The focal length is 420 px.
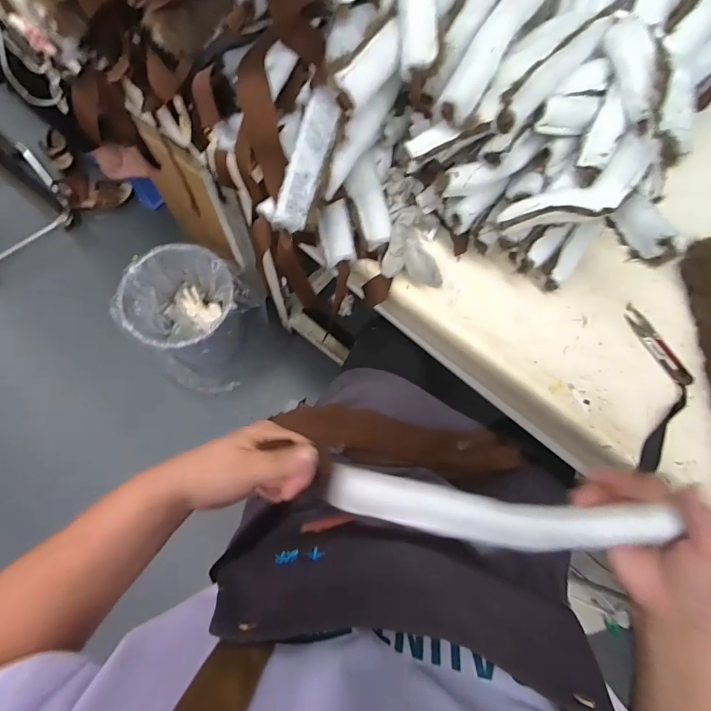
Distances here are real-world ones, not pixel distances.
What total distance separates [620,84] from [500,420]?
0.434 metres

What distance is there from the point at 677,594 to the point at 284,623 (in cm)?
30.8

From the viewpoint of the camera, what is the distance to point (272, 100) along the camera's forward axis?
39.7cm

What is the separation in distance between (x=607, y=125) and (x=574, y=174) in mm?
53

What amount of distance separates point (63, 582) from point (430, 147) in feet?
1.572

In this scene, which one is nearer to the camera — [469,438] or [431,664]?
[431,664]

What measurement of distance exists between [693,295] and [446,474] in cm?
41.2

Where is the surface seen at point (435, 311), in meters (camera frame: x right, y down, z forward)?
(0.096, -0.053, 0.504)

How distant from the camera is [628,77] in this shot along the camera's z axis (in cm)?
42.6

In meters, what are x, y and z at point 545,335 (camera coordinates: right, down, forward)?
(0.224, -0.024, 0.495)

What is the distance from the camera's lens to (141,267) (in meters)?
1.034

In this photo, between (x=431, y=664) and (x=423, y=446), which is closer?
(x=431, y=664)

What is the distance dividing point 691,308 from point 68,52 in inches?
31.25

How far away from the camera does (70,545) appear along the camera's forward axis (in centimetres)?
30.3

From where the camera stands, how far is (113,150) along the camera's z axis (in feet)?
3.866

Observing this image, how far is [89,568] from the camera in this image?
29.5 cm

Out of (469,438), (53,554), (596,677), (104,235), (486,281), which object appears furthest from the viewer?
(104,235)

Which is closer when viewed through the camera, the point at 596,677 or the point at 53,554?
the point at 596,677

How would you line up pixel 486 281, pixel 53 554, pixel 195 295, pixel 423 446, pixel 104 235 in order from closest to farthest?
pixel 53 554
pixel 486 281
pixel 423 446
pixel 195 295
pixel 104 235

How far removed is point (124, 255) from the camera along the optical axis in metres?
1.505

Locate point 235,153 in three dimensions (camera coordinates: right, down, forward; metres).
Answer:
(-0.127, -0.214, 0.445)

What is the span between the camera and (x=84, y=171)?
135.8cm

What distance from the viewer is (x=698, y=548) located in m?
0.320
